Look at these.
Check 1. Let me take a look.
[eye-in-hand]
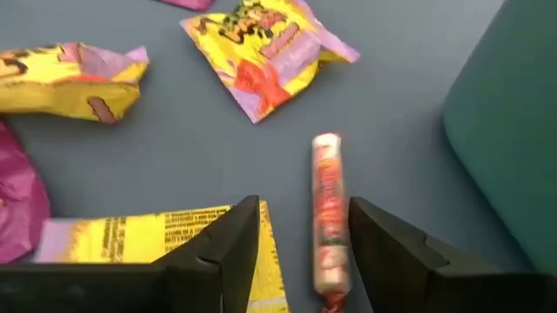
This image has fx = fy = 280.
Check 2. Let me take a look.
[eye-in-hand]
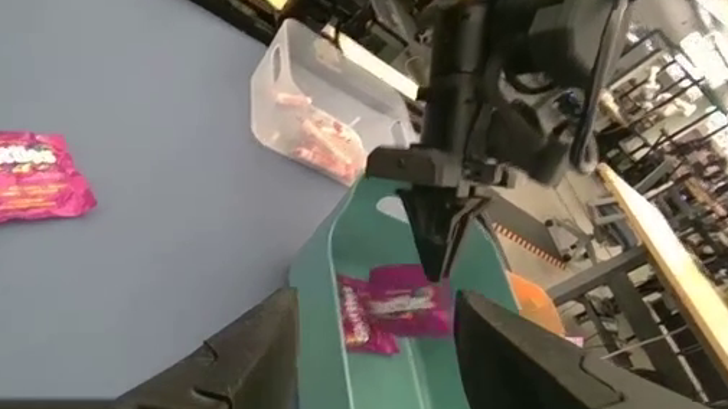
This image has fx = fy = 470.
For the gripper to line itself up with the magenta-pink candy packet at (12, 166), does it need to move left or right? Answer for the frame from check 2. Left.
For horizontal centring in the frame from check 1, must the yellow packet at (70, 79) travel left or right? Right.
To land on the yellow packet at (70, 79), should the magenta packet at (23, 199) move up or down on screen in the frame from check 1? Up.
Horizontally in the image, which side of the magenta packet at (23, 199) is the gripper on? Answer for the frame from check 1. Right.
